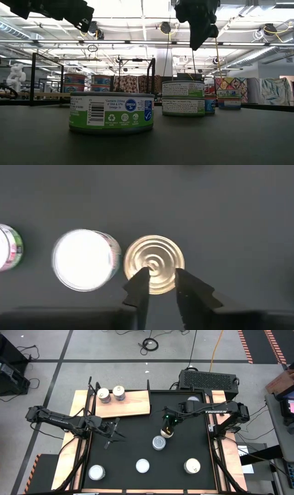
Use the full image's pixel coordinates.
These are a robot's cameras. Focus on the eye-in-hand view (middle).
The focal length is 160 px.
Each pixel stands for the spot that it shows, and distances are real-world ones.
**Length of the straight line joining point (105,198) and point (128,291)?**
The Euclidean distance from point (105,198) to point (128,291) measures 0.244 m.

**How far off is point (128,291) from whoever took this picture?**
Relative to the camera, point (128,291) sits at a depth of 0.070 m.

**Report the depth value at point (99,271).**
Point (99,271) is at a depth of 0.221 m.

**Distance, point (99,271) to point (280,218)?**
Point (99,271) and point (280,218) sit about 0.300 m from each other.

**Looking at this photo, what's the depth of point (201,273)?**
Point (201,273) sits 0.278 m from the camera.

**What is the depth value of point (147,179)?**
The distance from the camera to point (147,179) is 0.276 m.

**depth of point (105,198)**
Point (105,198) lies at roughly 0.282 m from the camera.

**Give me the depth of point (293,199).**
In this image, the depth of point (293,199) is roughly 0.264 m.

